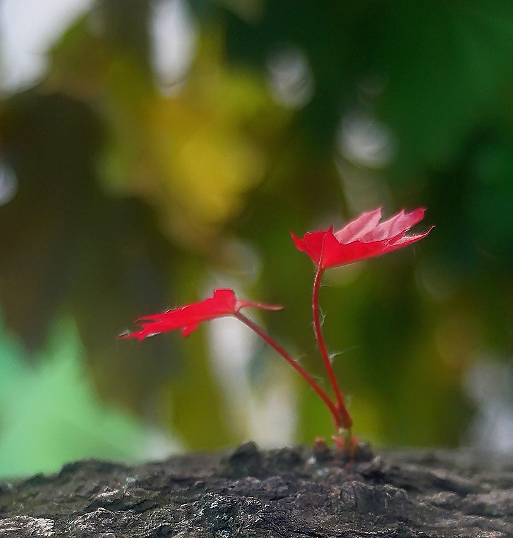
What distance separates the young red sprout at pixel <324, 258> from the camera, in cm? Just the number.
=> 12.4
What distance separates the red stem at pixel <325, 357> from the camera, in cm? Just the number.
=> 13.5
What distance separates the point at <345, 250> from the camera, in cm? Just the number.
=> 12.3
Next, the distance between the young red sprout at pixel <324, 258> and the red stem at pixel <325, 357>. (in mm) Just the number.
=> 19
